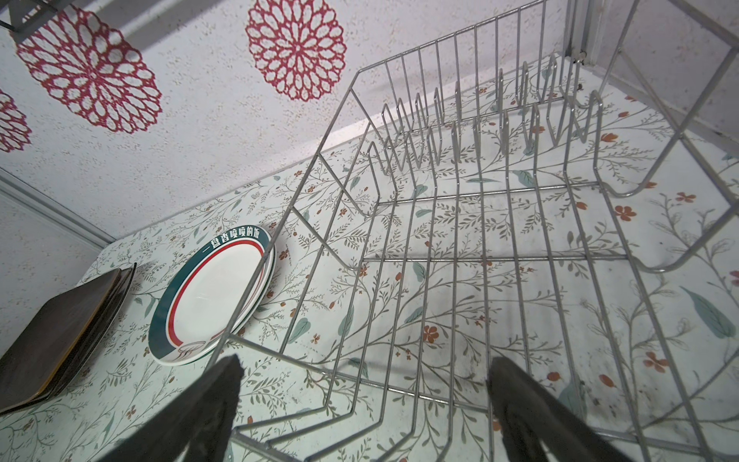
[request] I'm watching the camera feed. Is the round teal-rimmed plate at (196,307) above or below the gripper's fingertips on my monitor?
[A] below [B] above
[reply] [B] above
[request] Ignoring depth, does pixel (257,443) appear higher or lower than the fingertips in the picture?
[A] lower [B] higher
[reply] [A] lower
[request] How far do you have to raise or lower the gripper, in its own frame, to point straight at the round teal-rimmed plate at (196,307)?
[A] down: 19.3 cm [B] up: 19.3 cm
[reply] [A] down: 19.3 cm
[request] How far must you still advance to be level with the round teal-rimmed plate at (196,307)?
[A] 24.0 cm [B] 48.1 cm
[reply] [A] 24.0 cm
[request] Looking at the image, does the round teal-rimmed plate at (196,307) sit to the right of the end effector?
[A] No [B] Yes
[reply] [A] No
